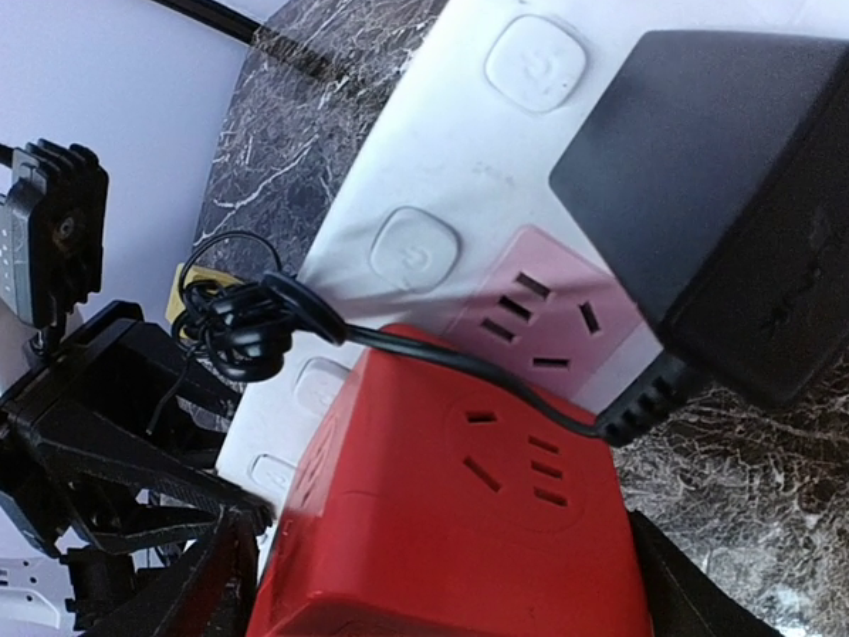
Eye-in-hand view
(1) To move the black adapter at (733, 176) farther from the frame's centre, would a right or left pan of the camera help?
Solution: left
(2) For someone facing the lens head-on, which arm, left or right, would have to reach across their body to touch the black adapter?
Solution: right
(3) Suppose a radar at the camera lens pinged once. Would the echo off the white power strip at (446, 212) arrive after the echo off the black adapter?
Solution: yes
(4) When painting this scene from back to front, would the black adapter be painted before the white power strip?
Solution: no
